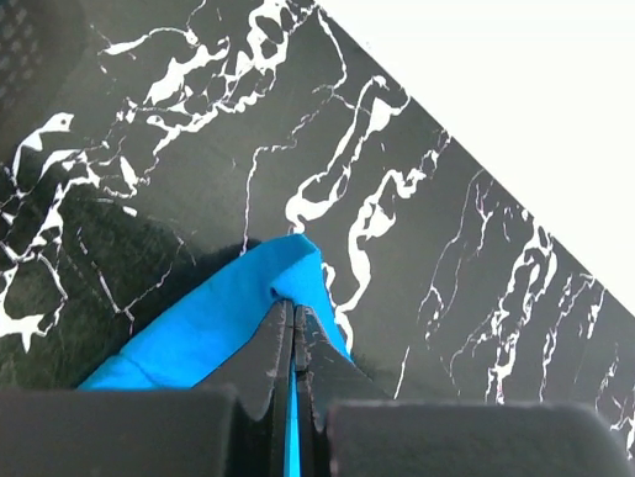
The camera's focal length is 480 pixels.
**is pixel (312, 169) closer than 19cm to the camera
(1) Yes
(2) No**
(2)

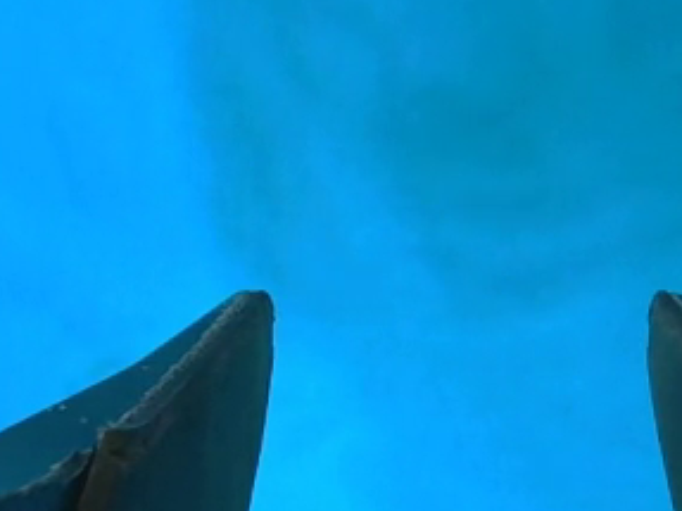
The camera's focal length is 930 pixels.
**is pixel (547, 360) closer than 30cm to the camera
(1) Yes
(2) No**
(1)

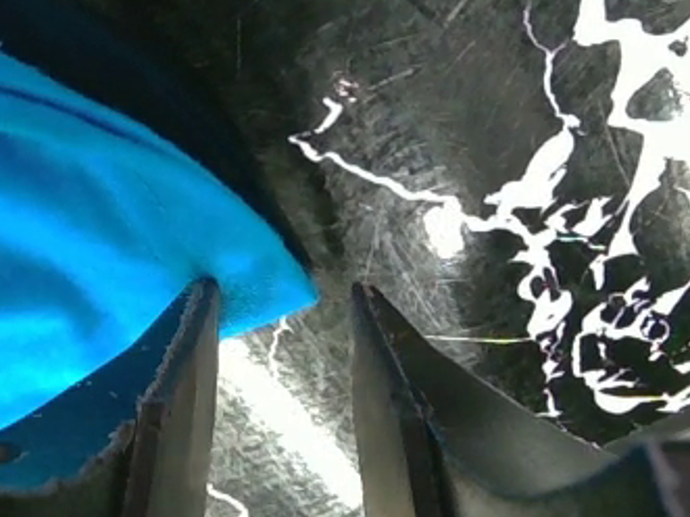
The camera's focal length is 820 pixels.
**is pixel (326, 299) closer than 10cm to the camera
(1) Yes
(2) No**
(2)

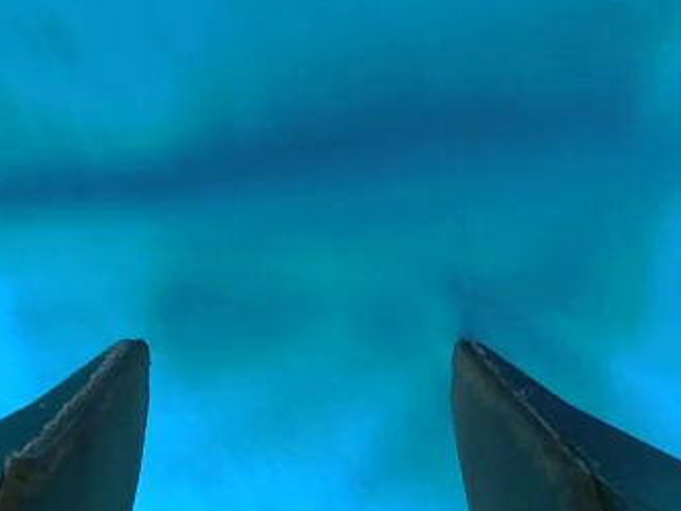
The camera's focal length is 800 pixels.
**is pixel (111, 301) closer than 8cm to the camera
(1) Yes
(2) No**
(2)

